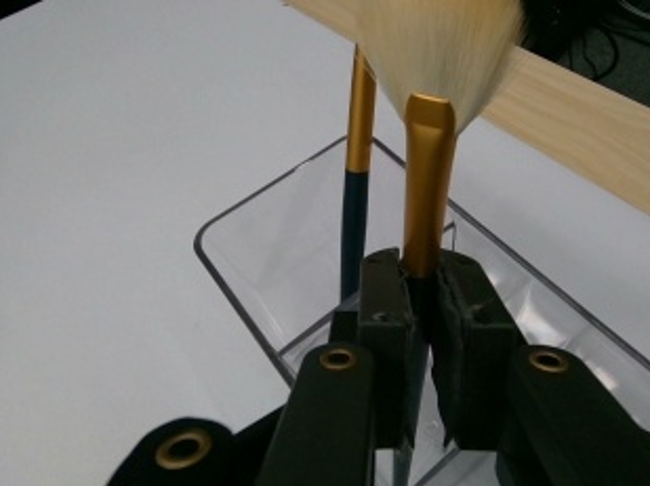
Is there more horizontal room between the gold ferrule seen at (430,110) and the left edge of the photo than between it and the right edge? Answer: yes
If a curtain were drawn across the photo starting from the left edge, would the gold ferrule be hidden before the centre is? Answer: no
